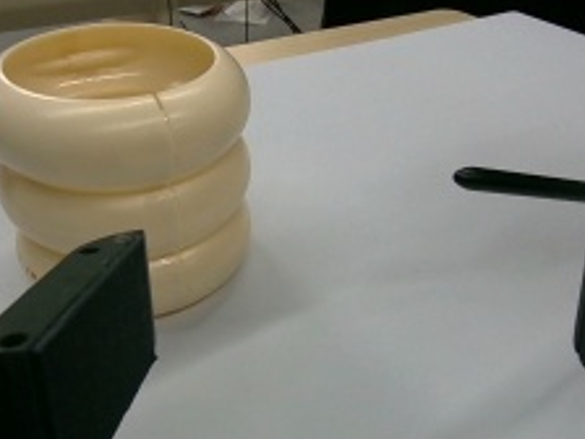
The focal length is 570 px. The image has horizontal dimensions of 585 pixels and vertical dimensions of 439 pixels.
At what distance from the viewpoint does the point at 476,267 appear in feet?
0.931

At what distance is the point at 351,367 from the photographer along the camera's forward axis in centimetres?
23.0

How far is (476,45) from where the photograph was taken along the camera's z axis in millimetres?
560

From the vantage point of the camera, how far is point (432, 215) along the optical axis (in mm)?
318

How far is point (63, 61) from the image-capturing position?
254 millimetres

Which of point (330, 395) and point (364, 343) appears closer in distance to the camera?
point (330, 395)

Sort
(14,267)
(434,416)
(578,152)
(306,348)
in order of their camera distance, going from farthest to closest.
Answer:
(578,152) → (14,267) → (306,348) → (434,416)

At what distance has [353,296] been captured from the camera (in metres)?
0.263

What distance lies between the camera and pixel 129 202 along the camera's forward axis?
20.7 centimetres

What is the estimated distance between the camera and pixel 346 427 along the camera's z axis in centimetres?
20.7

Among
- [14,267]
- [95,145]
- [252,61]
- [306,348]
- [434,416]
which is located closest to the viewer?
[95,145]

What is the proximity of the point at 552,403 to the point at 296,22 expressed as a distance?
181.0 cm

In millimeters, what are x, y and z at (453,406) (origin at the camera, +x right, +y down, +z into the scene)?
(62, 73, 217)

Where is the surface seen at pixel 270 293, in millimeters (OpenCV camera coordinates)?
(-10, 34, 263)

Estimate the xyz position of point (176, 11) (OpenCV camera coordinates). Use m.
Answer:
(-0.350, -0.629, 1.736)

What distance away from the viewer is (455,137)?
0.396 metres

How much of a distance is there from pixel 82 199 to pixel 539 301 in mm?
208

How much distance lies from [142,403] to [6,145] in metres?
0.104

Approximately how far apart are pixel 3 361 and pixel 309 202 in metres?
0.263

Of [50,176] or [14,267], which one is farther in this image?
[14,267]

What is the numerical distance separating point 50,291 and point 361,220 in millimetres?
243

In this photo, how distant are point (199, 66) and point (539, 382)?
195mm
